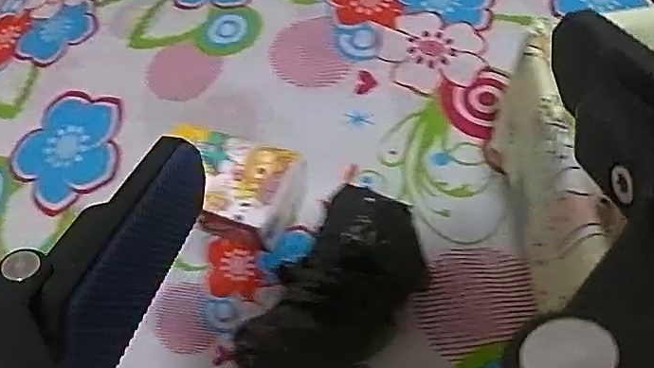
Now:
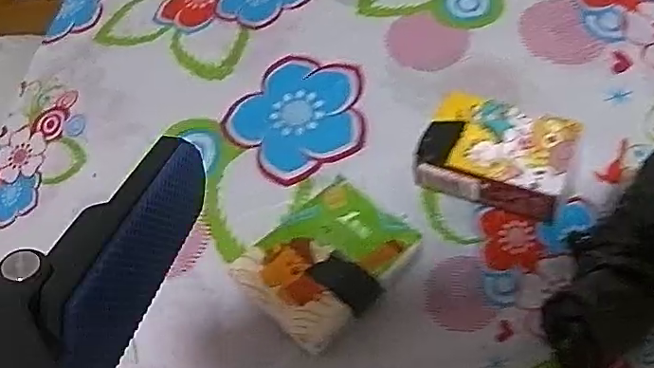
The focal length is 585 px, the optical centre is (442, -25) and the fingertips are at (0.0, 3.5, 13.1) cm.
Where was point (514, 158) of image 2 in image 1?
[226, 190]
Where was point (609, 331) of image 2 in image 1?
[288, 366]
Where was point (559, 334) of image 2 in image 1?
[243, 365]
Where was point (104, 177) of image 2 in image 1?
out of view
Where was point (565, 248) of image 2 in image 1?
[277, 278]
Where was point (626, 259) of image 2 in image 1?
[313, 295]
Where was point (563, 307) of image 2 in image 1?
[243, 341]
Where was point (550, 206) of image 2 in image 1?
[257, 237]
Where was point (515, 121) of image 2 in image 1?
[231, 153]
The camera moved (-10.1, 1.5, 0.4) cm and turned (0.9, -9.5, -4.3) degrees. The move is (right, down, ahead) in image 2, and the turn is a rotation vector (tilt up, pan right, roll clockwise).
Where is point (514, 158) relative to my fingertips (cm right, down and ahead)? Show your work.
Match in image 1: (226, 190)
Lens distortion: too large to triangulate
Depth ≈ 26.1 cm
Right of the camera ≈ 3.3 cm
Down from the camera ≈ 8.5 cm
Offset = (right, down, depth) - fingertips = (3.3, 8.5, 26.1) - (0.0, 3.5, 13.1) = (3.3, 5.0, 13.0) cm
Would the fingertips close on that exact spot? no
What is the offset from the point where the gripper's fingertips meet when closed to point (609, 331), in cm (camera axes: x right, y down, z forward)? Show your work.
Match in image 1: (288, 366)
Lens distortion: too large to triangulate
Depth ≈ 18.2 cm
Right of the camera ≈ 6.2 cm
Down from the camera ≈ 13.2 cm
Offset = (right, down, depth) - fingertips = (6.2, 13.2, 18.2) - (0.0, 3.5, 13.1) = (6.2, 9.7, 5.1) cm
Would the fingertips close on that exact spot? no
